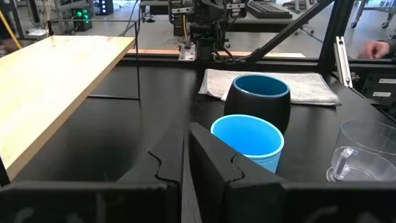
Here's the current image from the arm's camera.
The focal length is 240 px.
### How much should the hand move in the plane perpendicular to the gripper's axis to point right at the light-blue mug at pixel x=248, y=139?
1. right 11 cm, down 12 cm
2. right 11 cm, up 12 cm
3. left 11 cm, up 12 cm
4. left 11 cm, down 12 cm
1. right 11 cm, down 12 cm

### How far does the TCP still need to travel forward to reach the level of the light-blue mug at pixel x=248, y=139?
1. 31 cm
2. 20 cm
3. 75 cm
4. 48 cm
2. 20 cm

